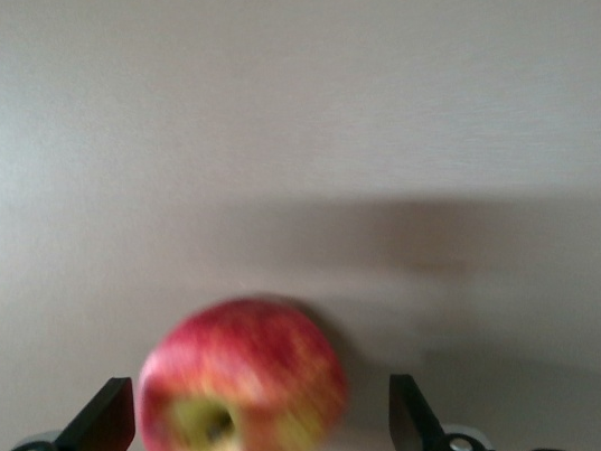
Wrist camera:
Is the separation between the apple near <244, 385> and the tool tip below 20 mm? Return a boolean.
false
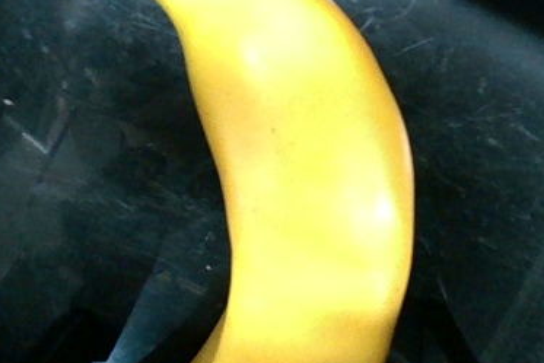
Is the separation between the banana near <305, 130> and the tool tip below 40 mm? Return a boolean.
false
